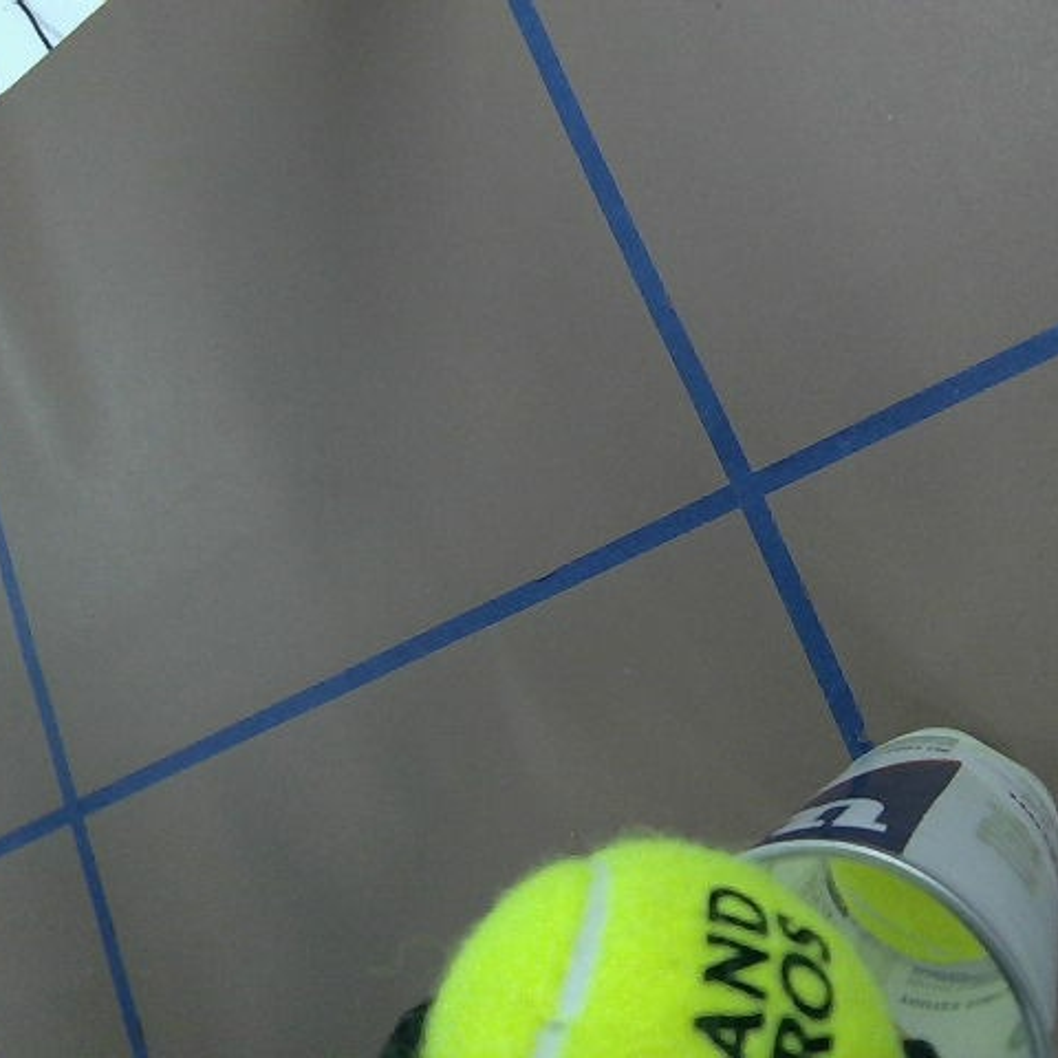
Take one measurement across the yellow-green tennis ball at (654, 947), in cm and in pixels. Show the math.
True size ~ 5.1 cm
Edge pixels: (461, 947), (849, 947)
Size in pixels = 849 - 461 = 388 px
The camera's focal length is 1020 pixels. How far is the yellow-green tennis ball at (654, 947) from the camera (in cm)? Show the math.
Distance = focal length * true size / size in pixels = 1020 * 5.1 / 388 = 13.4 cm
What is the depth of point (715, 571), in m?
0.406
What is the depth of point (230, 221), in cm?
51.5
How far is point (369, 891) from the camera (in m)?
0.466
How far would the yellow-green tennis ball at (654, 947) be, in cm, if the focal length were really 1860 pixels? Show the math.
Distance = focal length * true size / size in pixels = 1860 * 5.1 / 388 = 24.4 cm
